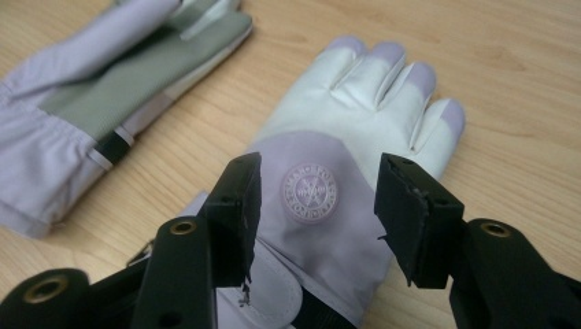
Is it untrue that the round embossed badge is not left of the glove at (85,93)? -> no
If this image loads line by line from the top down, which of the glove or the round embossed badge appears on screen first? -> the glove
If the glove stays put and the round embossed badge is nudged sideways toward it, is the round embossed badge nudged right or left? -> left
